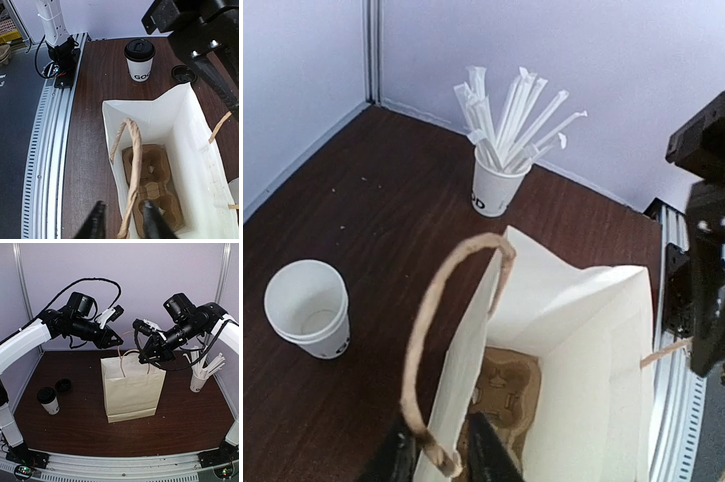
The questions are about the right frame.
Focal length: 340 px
Is the lidless white cup near 308,305 at a distance of less than 6 inches from the tips of the gripper fingers? (Y/N)
Answer:
N
